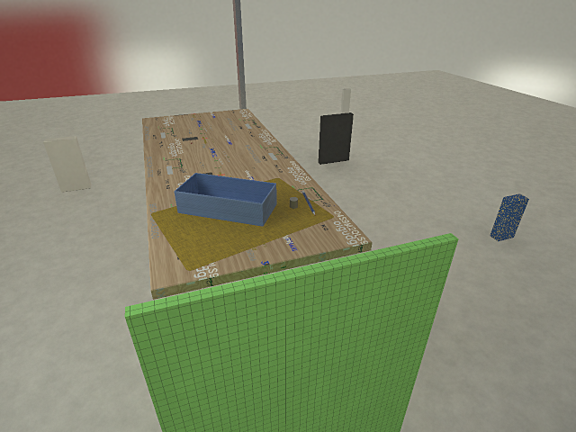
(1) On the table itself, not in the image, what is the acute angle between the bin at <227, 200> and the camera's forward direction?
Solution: 75 deg
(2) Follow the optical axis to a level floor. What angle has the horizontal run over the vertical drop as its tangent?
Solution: 58 deg
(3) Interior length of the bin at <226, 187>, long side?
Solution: 0.25 m
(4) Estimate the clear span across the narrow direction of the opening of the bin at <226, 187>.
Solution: 0.12 m
